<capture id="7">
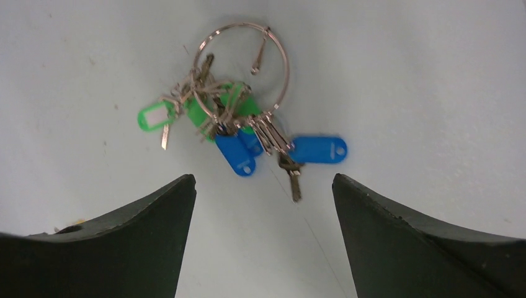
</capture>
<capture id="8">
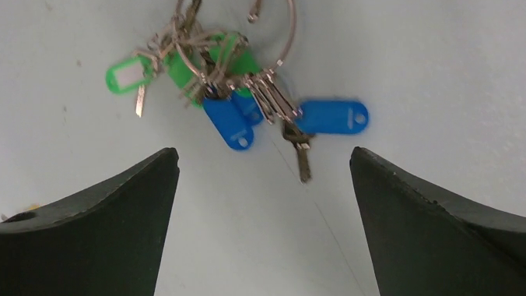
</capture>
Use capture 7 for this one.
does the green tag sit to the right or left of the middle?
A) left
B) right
A
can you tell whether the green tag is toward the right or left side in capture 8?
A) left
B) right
A
